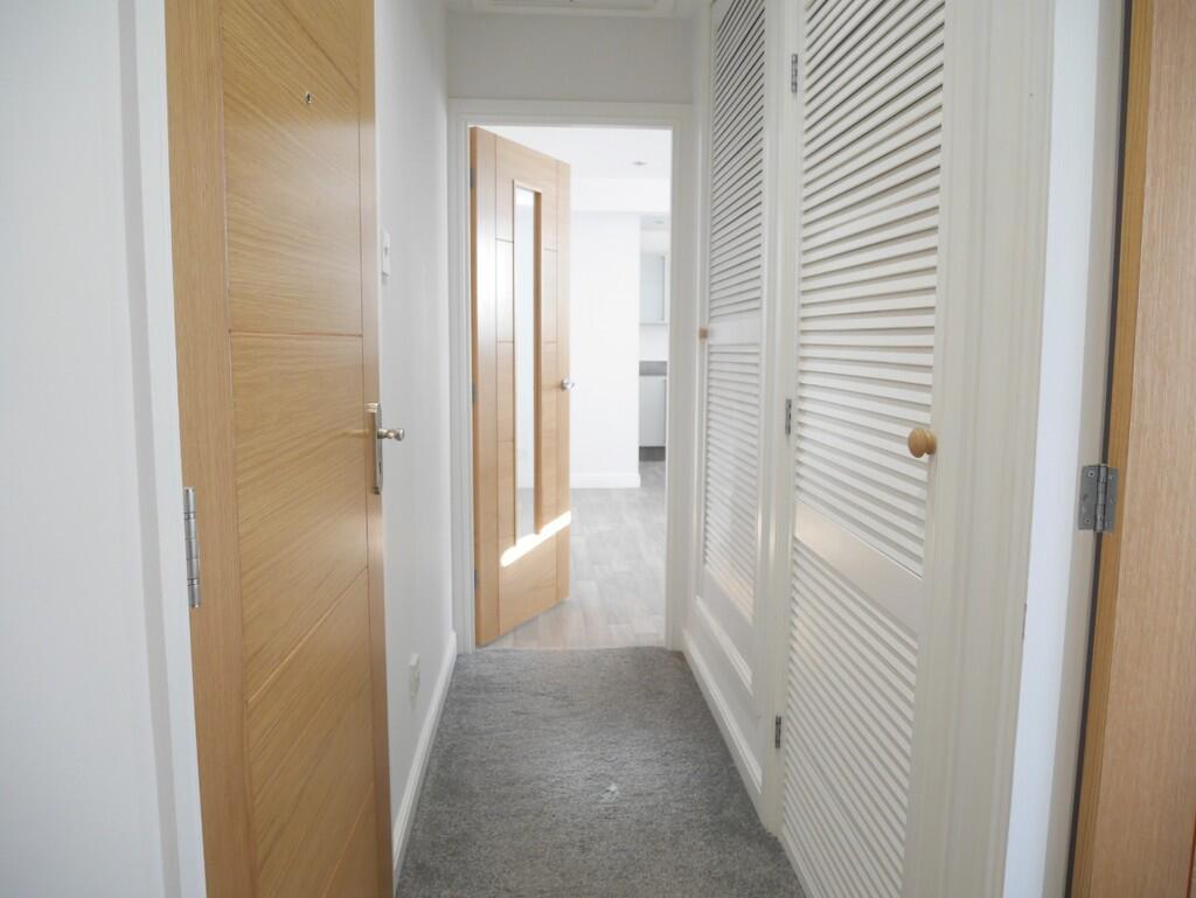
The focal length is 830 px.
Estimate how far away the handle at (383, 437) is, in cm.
141.1
